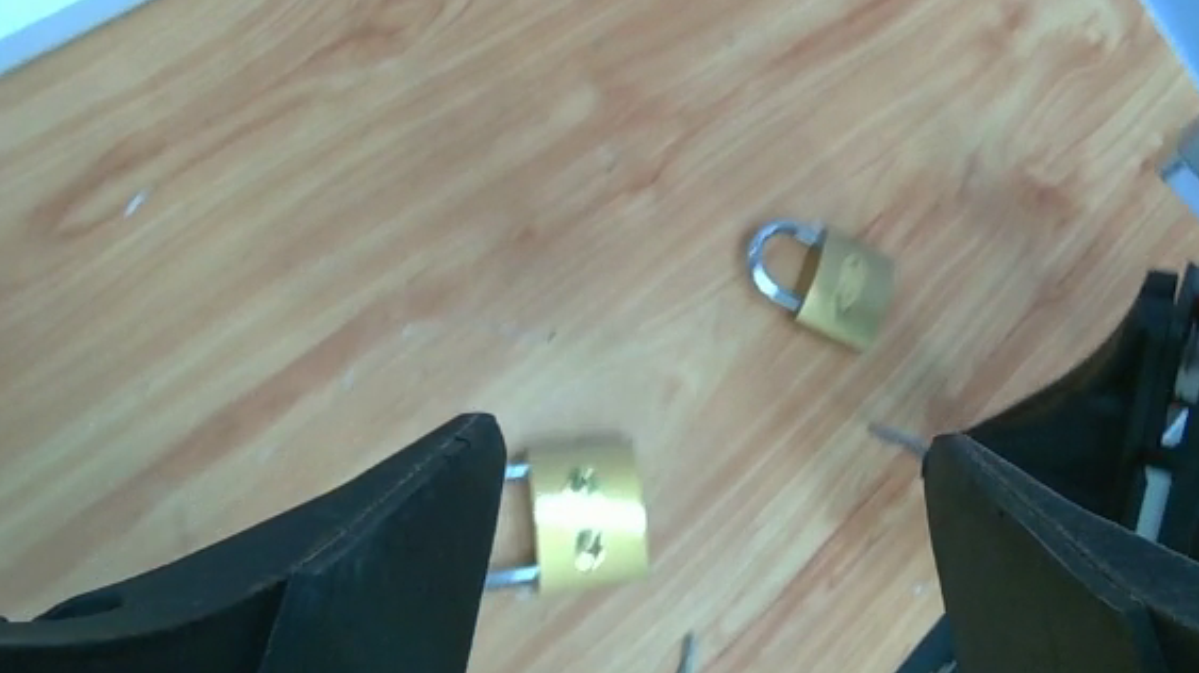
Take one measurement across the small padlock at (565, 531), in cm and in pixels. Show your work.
Real size ≈ 5.8 cm
Edge pixels: (565, 441), (565, 588)
Apparent size = 588 - 441 = 147 px
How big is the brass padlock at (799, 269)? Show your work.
Real size ≈ 7.1 cm
Edge pixels: (750, 248), (887, 307)
Apparent size = √((887 - 750)² + (307 - 248)²) = 149 px
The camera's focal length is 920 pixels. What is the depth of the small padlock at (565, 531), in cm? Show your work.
Distance from the camera = focal length · real size / apparent size = 920 · 5.8 / 147 = 36.3 cm
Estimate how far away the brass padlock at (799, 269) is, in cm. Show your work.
Distance from the camera = focal length · real size / apparent size = 920 · 7.1 / 149 = 43.8 cm
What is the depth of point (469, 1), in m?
0.395
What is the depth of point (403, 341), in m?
0.363
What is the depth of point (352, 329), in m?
0.356
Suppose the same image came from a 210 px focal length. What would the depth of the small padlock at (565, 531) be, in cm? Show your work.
Distance from the camera = focal length · real size / apparent size = 210 · 5.8 / 147 = 8.3 cm
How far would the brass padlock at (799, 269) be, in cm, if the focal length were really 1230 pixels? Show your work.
Distance from the camera = focal length · real size / apparent size = 1230 · 7.1 / 149 = 58.6 cm
